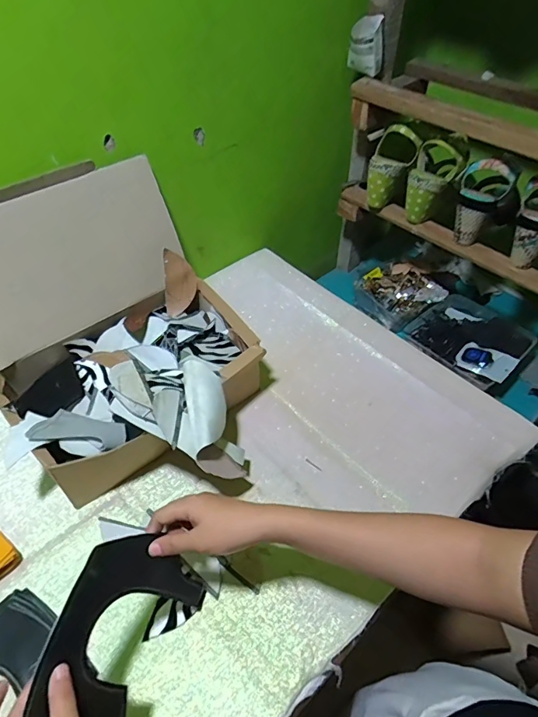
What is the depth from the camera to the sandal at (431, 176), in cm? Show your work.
Edges: (454, 145), (405, 215)
True size across the view ≈ 15.2 cm
Size in the image = sqrt((454 - 405)^2 + (215 - 145)^2) = 85 px
Focal length ≈ 450 px
Depth = focal length * true size / size in the image = 450 * 15.2 / 85 = 80.5 cm
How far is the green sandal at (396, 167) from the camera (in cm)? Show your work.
Edges: (406, 124), (372, 210)
True size across the view ≈ 16.8 cm
Size in the image = sqrt((406 - 372)^2 + (210 - 124)^2) = 92 px
Depth = focal length * true size / size in the image = 450 * 16.8 / 92 = 82.2 cm
